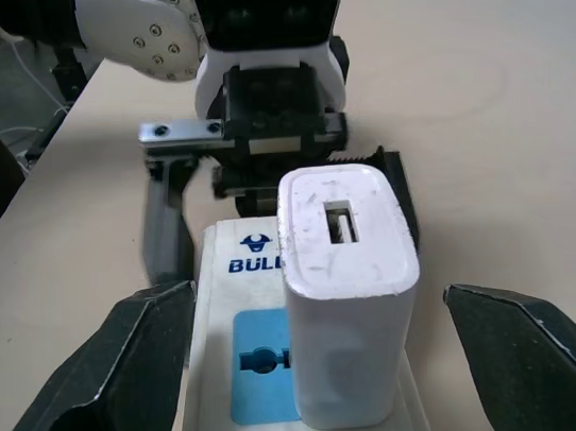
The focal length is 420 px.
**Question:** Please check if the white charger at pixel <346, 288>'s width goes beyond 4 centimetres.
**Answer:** No

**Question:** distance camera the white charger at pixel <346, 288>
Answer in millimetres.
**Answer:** 73 millimetres

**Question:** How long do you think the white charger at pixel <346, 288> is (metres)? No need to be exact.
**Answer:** 0.06 metres

